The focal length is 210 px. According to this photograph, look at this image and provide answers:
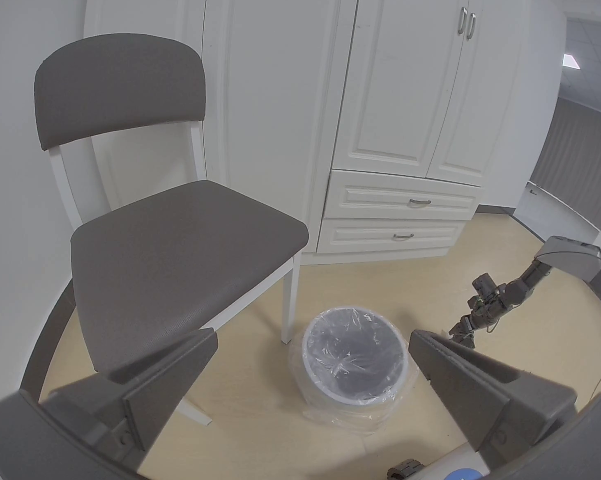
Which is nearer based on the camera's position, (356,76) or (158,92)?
(158,92)

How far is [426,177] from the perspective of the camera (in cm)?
73.8

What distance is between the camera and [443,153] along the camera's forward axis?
684 mm

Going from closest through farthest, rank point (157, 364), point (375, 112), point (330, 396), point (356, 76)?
point (157, 364) < point (330, 396) < point (356, 76) < point (375, 112)

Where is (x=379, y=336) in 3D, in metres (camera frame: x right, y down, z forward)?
(0.190, 0.238, 0.478)

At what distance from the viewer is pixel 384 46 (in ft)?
1.457

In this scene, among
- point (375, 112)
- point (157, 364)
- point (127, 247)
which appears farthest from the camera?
point (375, 112)

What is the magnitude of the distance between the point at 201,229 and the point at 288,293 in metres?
0.246

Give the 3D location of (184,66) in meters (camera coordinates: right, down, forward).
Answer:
(-0.275, -0.397, 0.366)

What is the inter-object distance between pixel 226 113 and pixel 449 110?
0.752 m

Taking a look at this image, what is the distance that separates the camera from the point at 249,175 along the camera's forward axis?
653 millimetres

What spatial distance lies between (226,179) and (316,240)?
41.7cm

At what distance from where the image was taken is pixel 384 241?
916 mm

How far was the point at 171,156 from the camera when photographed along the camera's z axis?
22.30 inches

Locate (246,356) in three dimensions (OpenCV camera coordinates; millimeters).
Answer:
(-165, 354, 596)

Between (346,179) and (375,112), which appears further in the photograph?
(346,179)

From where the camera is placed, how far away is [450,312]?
767 mm

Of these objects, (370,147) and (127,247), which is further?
(370,147)

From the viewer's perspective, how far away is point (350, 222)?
2.701ft

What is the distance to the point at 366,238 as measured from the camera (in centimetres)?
89.0

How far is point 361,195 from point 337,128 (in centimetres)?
25.9

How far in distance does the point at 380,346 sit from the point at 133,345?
0.495m

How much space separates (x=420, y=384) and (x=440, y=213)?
70.2cm
